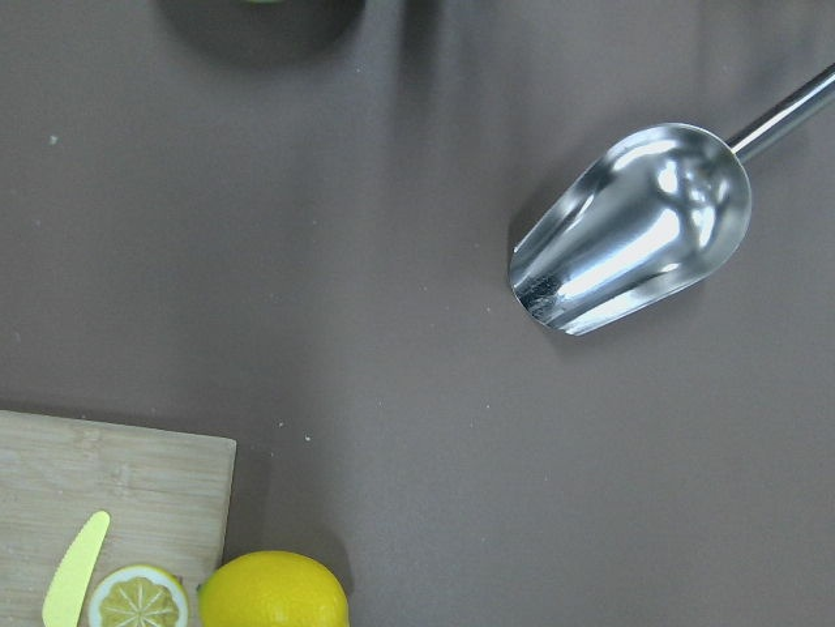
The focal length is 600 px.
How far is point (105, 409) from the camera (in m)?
0.383
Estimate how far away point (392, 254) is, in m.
0.391
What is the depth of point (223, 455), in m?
0.373
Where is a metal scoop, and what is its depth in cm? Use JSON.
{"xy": [656, 214], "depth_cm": 37.6}
